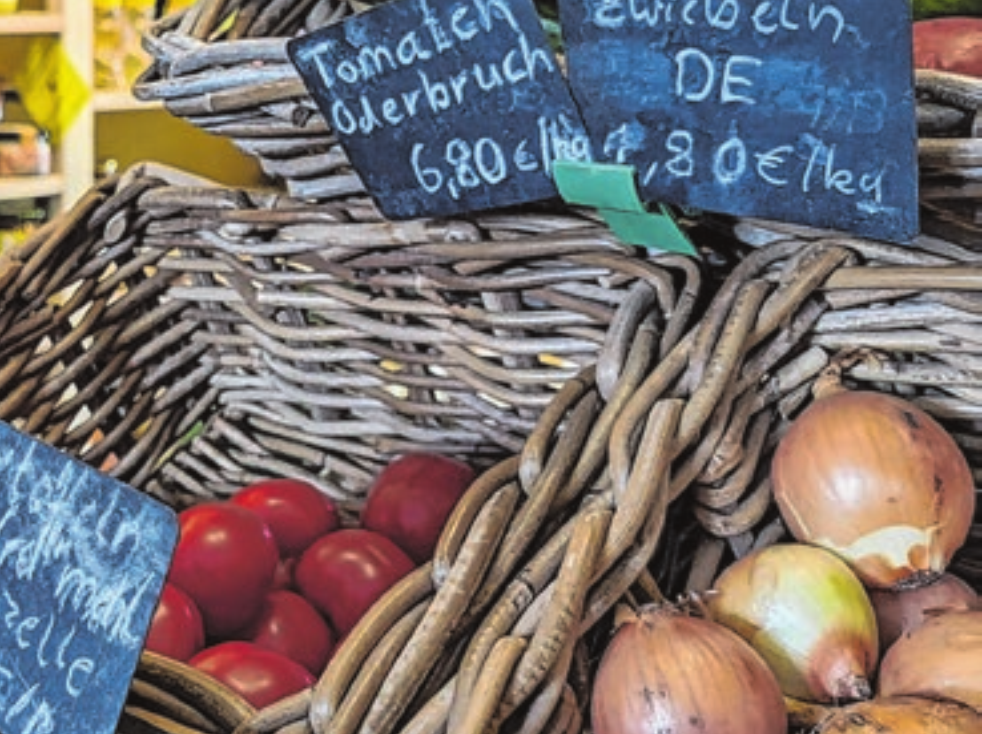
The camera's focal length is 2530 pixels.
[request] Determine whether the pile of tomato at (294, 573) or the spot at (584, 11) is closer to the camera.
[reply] spot at (584, 11)
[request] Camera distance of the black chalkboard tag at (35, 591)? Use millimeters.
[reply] 784
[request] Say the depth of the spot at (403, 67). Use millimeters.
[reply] 913
